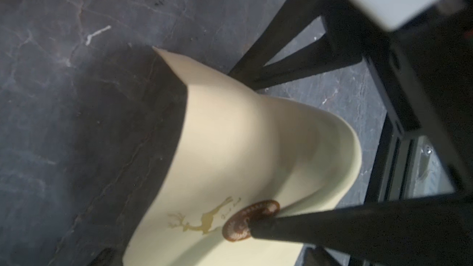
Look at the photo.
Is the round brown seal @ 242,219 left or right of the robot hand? Right
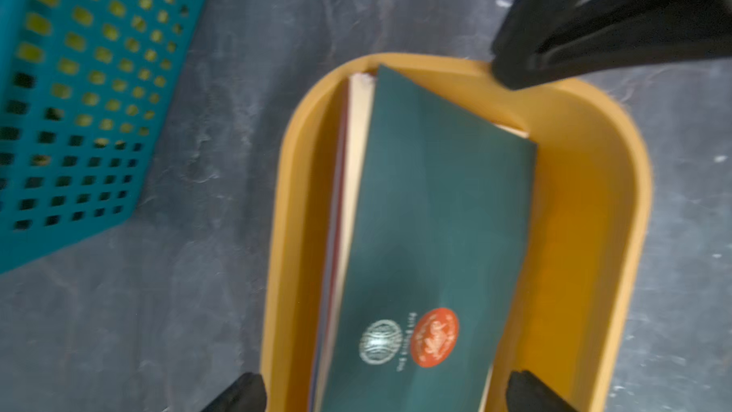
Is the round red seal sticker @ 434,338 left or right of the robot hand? Right
